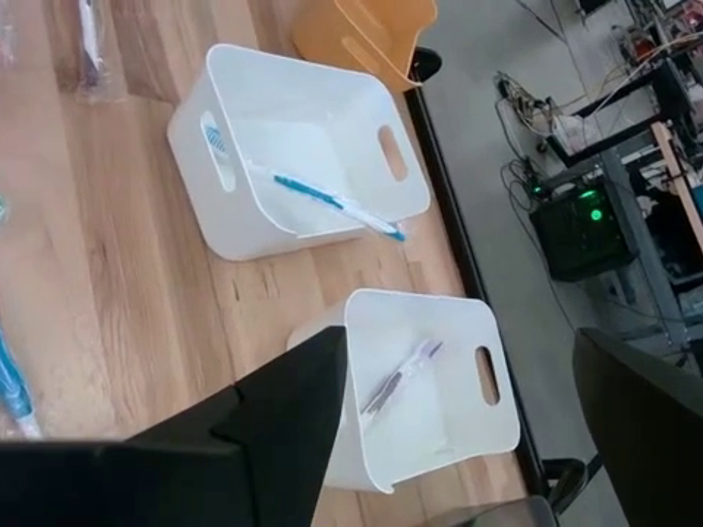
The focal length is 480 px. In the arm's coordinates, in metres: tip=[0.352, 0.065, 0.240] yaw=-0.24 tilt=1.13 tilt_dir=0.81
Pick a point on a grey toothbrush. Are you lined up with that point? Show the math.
Grey toothbrush: pixel (399, 372)
Spot straight below the gripper: (97, 464)
Offset right in the image ≈ 0.224 m
Offset up in the image ≈ 0.107 m
Image right, in the arm's axes = (cos(yaw), sin(yaw)) = (cos(-0.24), sin(-0.24)) = (0.971, -0.238)
Image up, in the arm's axes = (-sin(yaw), cos(yaw)) = (0.238, 0.971)
Move = offset right × image right + offset up × image up = 0.224 × (0.971, -0.238) + 0.107 × (0.238, 0.971) = (0.243, 0.051) m
Target = tip + move = (0.352, 0.065) + (0.243, 0.051) = (0.595, 0.116) m
Length of the move = √(0.243² + 0.051²) = 0.248 m
Lined up (within 0.02 m)? 0.248 ≥ 0.02, so no
